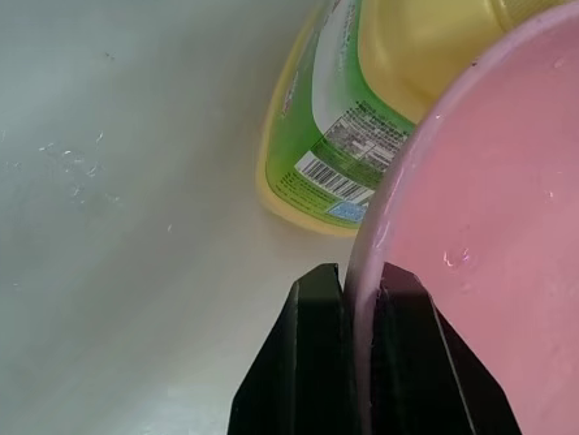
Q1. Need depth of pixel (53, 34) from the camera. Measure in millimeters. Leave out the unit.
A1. 235

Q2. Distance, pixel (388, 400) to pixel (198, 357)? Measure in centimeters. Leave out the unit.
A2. 17.3

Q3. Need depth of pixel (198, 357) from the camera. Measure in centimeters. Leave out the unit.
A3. 22.5

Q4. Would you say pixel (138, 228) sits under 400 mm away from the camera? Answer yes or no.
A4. yes

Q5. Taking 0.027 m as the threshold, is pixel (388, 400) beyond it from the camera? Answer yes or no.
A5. yes

